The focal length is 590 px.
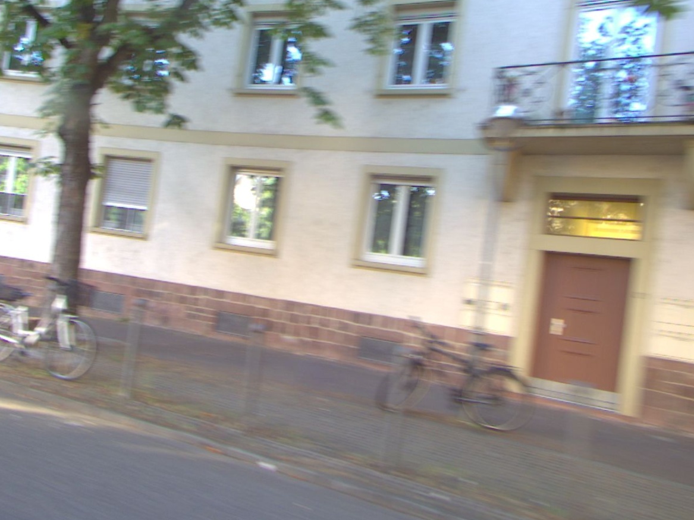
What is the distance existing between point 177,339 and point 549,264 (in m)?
6.72

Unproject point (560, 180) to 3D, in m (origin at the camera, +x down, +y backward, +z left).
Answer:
(-1.18, -9.33, -3.31)

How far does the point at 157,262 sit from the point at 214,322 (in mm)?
1815

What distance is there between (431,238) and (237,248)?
3.81 meters

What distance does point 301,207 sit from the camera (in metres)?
11.1

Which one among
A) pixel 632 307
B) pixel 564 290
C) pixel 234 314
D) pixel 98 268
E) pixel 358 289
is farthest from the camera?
pixel 98 268

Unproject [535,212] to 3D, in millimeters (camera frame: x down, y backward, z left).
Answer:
(-716, -9469, -2971)

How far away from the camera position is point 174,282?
11895mm

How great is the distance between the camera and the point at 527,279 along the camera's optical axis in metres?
9.42

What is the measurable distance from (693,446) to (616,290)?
2.34 metres

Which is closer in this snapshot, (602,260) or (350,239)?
(602,260)

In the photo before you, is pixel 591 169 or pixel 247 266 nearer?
pixel 591 169

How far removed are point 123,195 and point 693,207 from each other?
10.5m

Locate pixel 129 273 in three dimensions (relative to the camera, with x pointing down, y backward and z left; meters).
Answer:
(0.27, -12.16, 4.59)

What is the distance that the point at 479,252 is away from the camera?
32.1ft

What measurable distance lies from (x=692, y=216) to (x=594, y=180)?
1.39 m

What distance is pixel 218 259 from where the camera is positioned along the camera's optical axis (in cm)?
1163

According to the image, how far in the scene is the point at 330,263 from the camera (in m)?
10.8

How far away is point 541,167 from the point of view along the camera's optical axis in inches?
375

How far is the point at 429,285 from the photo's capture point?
10.1m

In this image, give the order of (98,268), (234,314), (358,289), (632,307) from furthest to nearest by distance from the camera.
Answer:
(98,268), (234,314), (358,289), (632,307)

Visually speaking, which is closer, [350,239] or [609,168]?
[609,168]

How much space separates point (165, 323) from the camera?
38.6ft
